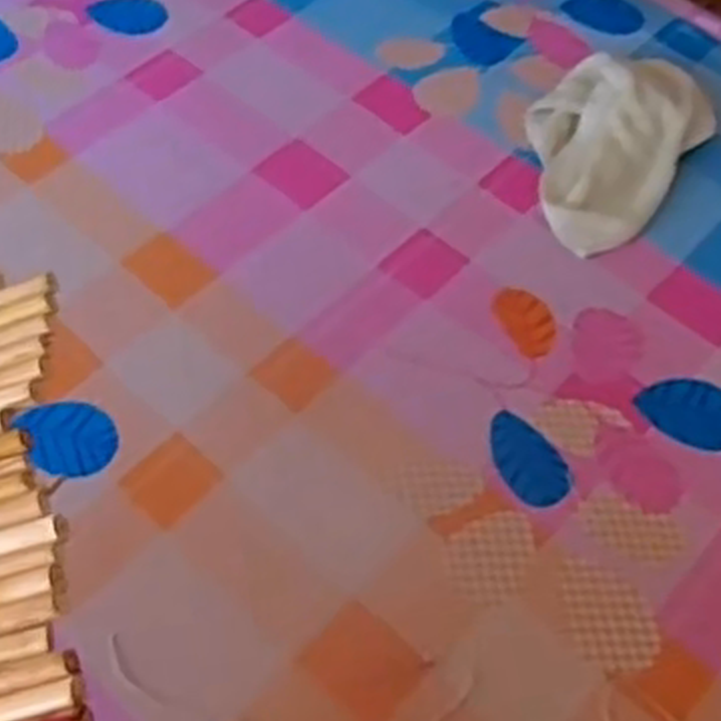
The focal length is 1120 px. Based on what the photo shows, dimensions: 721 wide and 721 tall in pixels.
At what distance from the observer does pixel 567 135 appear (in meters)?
1.11

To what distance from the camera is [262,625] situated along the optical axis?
32.62 inches

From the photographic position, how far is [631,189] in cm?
107.1

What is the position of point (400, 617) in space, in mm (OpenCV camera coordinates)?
(27, 187, 842)

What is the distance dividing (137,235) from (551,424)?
0.40 m

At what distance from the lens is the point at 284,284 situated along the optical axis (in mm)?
1003

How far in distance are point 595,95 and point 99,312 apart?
526 mm

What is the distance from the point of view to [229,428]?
0.91 m

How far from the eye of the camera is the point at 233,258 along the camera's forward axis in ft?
3.33

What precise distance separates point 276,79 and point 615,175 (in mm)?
344

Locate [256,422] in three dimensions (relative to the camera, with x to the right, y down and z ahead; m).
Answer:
(-0.086, 0.050, 0.914)

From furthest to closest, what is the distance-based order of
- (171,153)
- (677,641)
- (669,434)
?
(171,153)
(669,434)
(677,641)

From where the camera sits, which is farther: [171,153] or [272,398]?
[171,153]

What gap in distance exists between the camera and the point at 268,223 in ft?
3.40

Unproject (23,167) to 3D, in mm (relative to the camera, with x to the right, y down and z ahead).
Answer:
(-322, -184, 1033)

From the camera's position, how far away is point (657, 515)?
914 millimetres

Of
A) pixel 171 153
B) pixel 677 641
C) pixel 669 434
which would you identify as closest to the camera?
pixel 677 641

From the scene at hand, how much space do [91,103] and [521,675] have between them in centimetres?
66.3

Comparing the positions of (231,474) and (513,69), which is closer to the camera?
(231,474)

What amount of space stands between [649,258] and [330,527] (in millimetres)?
400

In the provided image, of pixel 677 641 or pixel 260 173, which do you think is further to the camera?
pixel 260 173

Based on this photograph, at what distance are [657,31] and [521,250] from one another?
354mm

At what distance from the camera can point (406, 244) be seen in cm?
103.2
